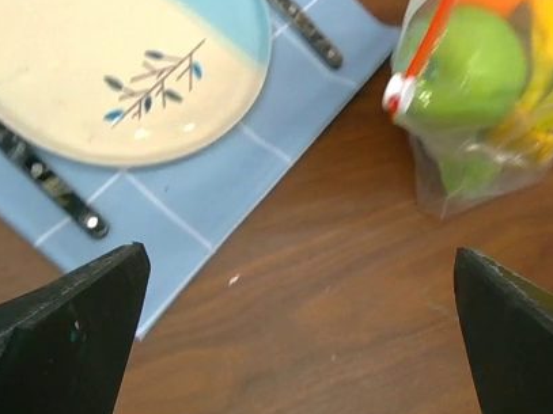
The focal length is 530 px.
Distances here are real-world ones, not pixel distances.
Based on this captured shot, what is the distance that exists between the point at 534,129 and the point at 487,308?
0.827ft

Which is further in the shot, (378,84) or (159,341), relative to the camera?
(378,84)

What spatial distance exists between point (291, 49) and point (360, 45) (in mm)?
60

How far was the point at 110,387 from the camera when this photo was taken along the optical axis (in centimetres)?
13.2

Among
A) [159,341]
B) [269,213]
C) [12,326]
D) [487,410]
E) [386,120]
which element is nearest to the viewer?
[12,326]

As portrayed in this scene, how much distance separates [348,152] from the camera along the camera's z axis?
0.406 m

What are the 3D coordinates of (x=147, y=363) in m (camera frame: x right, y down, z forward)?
(-0.080, 0.097, 0.346)

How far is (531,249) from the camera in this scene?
0.429 meters

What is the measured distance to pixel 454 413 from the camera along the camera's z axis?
386 mm

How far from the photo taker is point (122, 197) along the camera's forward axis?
1.177 feet

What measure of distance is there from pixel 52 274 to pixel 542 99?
32.3 centimetres

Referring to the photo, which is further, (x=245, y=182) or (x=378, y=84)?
(x=378, y=84)

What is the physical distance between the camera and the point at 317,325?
375mm

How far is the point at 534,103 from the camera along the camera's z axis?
31.3 cm

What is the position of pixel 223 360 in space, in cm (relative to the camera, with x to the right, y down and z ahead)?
(-3.4, 10.0, 35.7)

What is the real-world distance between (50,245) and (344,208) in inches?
7.80

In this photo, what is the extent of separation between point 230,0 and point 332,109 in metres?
0.112

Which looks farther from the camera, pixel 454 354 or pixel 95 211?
pixel 454 354

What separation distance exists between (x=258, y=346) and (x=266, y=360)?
0.035 feet

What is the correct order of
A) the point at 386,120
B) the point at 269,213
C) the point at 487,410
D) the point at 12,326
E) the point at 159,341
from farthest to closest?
the point at 386,120, the point at 269,213, the point at 159,341, the point at 487,410, the point at 12,326

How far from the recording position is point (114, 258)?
0.451 feet

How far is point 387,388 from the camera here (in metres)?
0.378

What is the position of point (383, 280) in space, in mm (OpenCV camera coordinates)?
(80, 54, 393)
